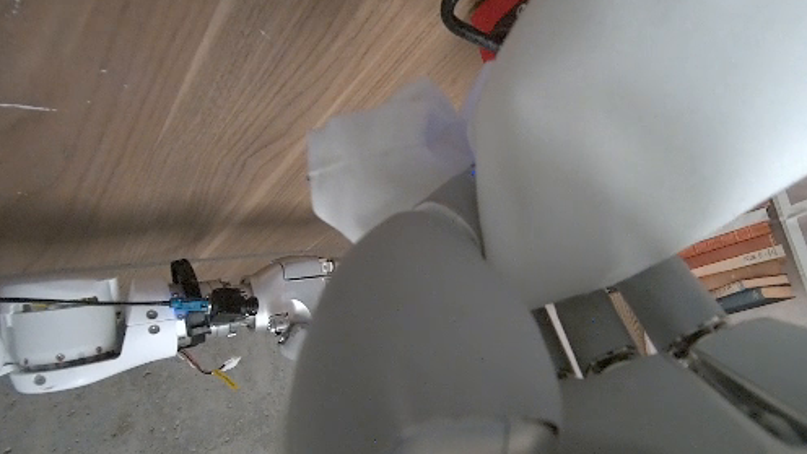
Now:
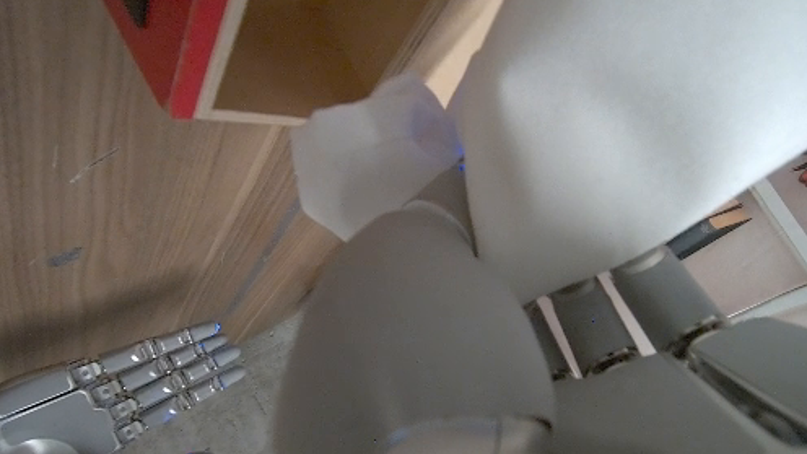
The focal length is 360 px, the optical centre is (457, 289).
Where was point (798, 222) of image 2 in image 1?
out of view
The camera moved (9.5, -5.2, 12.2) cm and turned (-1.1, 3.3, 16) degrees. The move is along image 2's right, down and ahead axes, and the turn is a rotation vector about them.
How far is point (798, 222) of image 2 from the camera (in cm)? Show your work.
In image 1: out of view, so can't triangulate
Depth: about 38.0 cm
